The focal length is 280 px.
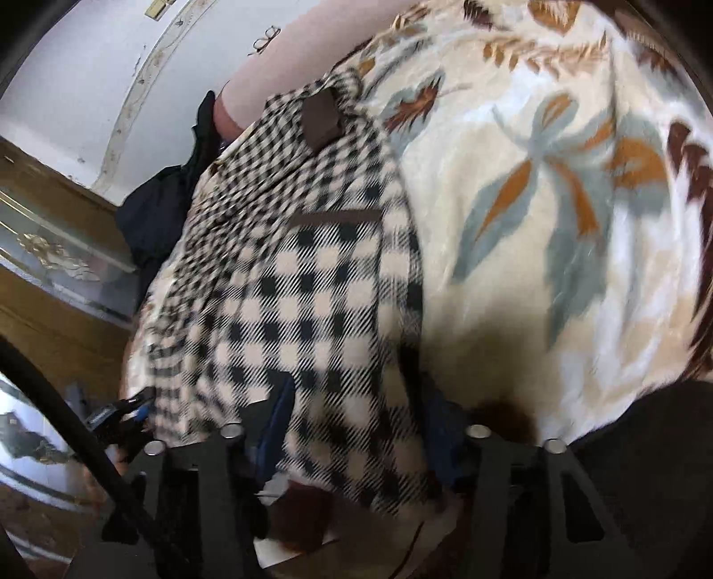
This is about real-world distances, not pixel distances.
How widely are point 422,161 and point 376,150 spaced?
0.190 ft

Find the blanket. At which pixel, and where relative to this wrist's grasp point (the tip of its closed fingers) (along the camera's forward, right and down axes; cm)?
(556, 222), offset (-4.4, 8.3, -7.0)

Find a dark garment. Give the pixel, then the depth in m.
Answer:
(161, 209), 0.608 m

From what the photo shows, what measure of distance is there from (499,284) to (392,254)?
0.05 m

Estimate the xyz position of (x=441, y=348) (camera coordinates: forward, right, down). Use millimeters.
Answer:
(110, 37, 18)

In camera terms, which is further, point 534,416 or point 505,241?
point 505,241

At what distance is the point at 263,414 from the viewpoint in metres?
0.08

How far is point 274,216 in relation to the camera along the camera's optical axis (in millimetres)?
252

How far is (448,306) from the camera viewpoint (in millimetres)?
113

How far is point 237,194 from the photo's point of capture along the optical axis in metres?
0.35

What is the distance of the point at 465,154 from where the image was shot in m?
0.13

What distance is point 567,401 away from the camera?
6.7 cm

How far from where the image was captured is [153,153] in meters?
0.87

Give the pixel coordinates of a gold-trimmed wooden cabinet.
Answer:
[53, 249]

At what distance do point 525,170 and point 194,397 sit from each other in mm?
295

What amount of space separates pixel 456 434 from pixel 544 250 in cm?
7.7

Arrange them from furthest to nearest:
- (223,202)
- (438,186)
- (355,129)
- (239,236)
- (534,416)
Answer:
(223,202), (239,236), (355,129), (438,186), (534,416)

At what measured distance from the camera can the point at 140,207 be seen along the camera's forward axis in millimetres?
608

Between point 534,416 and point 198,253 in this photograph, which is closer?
point 534,416

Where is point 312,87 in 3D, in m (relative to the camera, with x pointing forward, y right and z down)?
(0.325, -0.062, -0.338)
